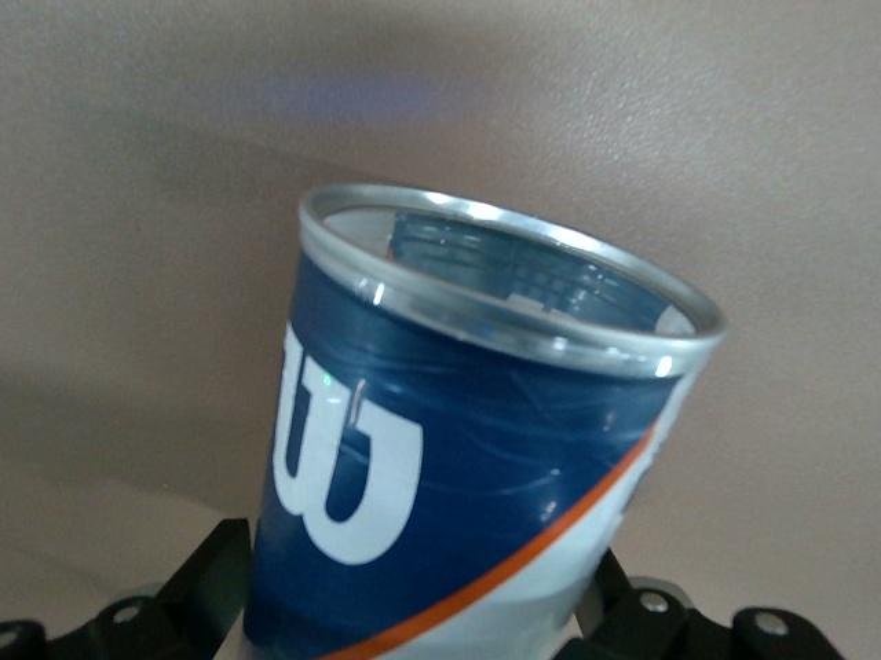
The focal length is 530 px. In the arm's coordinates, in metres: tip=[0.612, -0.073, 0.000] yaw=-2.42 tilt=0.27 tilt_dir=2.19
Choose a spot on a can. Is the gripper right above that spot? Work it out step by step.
Can: at (490, 367)
Going straight down, the gripper lands at: (409, 523)
Gap right in the picture ≈ 0.019 m
Gap up in the picture ≈ 0.084 m
Picture right, in the arm's axes = (cos(yaw), sin(yaw)) = (cos(-2.42), sin(-2.42)) = (-0.751, -0.661)
Picture up, in the arm's axes = (-sin(yaw), cos(yaw)) = (0.661, -0.751)
Move = gap right × picture right + gap up × picture up = 0.019 × (-0.751, -0.661) + 0.084 × (0.661, -0.751) = (0.041, -0.076) m
Target = tip + move = (0.612, -0.073) + (0.041, -0.076) = (0.653, -0.149) m
Length of the move = √(0.041² + (-0.076)²) = 0.086 m
Lined up (within 0.02 m)? 0.086 ≥ 0.02, so no
